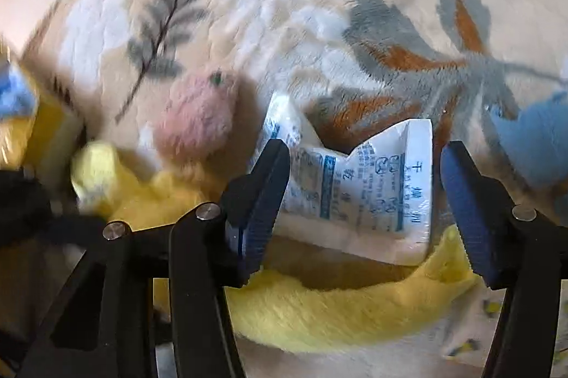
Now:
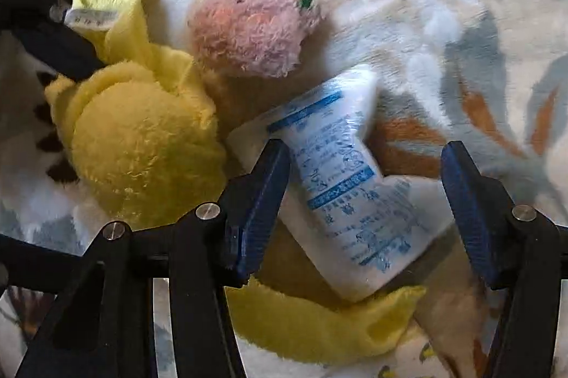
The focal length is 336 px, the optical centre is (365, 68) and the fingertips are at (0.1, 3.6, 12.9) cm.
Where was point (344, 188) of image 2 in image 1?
[328, 185]
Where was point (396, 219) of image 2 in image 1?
[385, 176]
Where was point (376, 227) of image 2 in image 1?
[376, 193]
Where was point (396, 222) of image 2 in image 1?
[388, 178]
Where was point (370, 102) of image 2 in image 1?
[298, 114]
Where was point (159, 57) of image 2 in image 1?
[151, 187]
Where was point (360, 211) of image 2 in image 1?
[353, 191]
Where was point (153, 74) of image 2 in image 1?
[152, 200]
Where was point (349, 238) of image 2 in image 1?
[368, 217]
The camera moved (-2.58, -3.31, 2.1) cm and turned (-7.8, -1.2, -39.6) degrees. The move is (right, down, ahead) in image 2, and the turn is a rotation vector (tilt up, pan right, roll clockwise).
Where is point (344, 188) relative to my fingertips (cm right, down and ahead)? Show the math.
Match in image 1: (328, 185)
Lens distortion: small
Without the rotation = (328, 185) rotated by (7.8, 1.2, 39.6) degrees = (287, 93)
Shift in y = 93 - 188 = -95 px
Pixels from centre = 93 - 68 = 25 px
Depth = (focal length · move down - pixels from centre · move ahead) / shift = (336 · (-3.31) - 25 · 2.1) / (-95) = (-1112.16 - 52.5) / (-95) = -1164.66 / (-95) = 12.3 cm
Right of the camera ≈ -0.8 cm
Down from the camera ≈ 4.6 cm
From the fingertips = (right, down, depth) - fingertips = (-0.8, 4.6, 12.3) - (0.1, 3.6, 12.9) = (-0.9, 1.0, -0.6) cm
Would closing now pinch that exact spot? yes
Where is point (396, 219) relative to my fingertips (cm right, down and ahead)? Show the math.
Match in image 1: (385, 176)
Lens distortion: large, but it has little effect on this depth
Without the rotation = (385, 176) rotated by (7.8, 1.2, 39.6) degrees = (335, 121)
Shift in y = 121 - 219 = -98 px
Pixels from centre = 121 - 68 = 53 px
Depth = (focal length · move down - pixels from centre · move ahead) / shift = (336 · (-3.31) - 53 · 2.1) / (-98) = (-1112.16 - 111.3) / (-98) = -1223.46 / (-98) = 12.5 cm
Right of the camera ≈ 1.2 cm
Down from the camera ≈ 6.0 cm
From the fingertips = (right, down, depth) - fingertips = (1.2, 6.0, 12.5) - (0.1, 3.6, 12.9) = (1.1, 2.4, -0.4) cm
Would closing now pinch that exact spot? no
